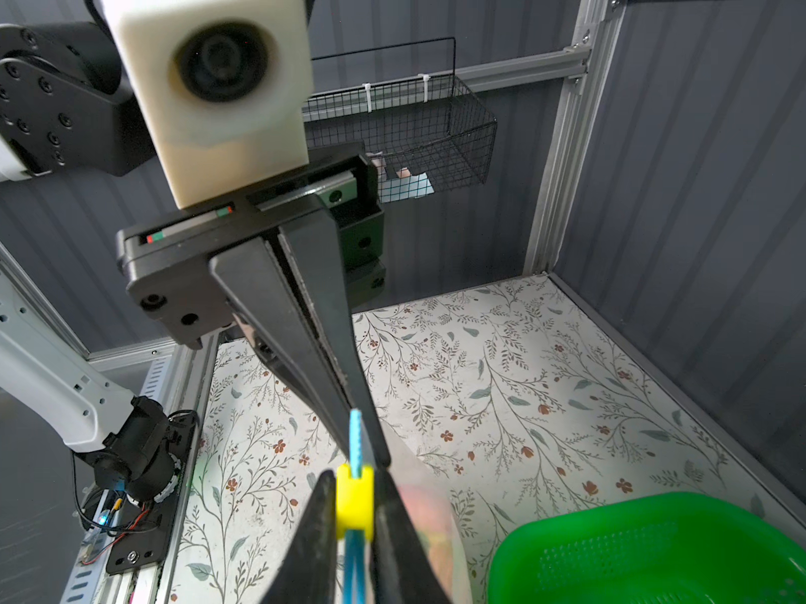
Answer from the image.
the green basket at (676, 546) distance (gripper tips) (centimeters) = 41.8
